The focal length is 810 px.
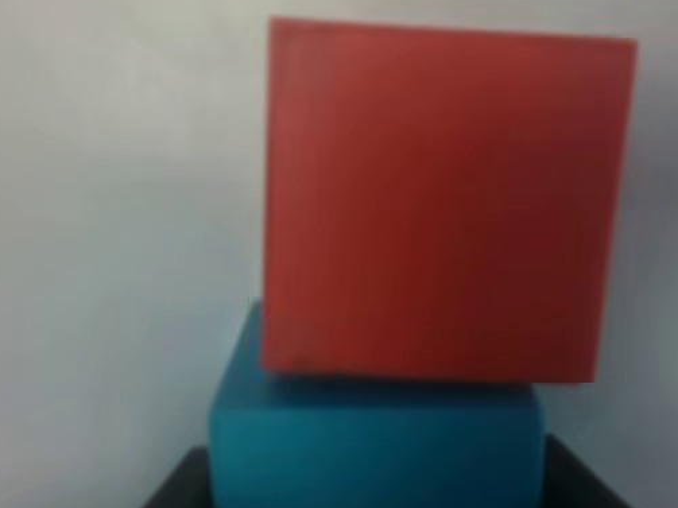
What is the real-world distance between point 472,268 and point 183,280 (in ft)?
0.200

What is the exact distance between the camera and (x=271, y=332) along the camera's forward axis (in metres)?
0.094

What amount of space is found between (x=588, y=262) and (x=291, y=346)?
1.40 inches

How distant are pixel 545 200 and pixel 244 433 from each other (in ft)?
0.147

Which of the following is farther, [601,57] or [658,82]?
[658,82]

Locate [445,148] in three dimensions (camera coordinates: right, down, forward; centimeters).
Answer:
(1.2, -1.2, 9.1)

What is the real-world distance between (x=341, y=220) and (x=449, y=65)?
0.020 meters

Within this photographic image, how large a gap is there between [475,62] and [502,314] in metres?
0.029

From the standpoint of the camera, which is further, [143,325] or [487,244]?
[143,325]

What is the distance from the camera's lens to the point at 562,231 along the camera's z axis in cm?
9.3

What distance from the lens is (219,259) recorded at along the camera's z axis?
137 millimetres

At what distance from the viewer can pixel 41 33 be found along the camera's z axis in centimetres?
12.9

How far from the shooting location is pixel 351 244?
0.092 metres

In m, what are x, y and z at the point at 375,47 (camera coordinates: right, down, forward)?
(0.004, -0.022, 0.088)

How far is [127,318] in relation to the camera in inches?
5.41

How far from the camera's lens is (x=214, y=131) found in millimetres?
133

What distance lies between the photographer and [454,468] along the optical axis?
9.9cm

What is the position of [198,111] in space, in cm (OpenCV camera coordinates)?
(-2.3, -2.3, 13.2)

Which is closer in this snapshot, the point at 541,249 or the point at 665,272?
the point at 541,249

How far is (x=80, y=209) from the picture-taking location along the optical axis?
0.133 metres

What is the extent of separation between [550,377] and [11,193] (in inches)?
3.50
